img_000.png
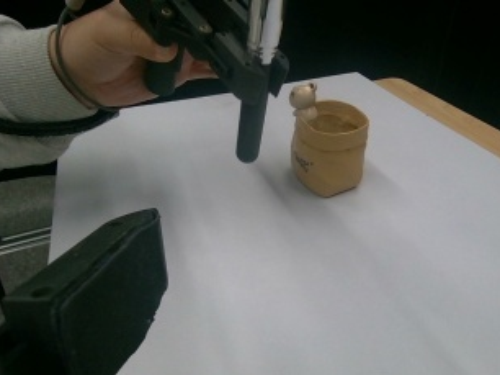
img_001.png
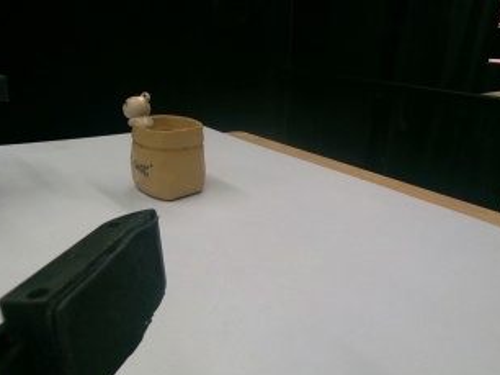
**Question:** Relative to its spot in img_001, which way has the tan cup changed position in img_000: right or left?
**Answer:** Right

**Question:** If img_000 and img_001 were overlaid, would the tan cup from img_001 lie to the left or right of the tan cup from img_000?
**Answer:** Left

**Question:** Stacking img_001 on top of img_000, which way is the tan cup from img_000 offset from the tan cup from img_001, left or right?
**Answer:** Right

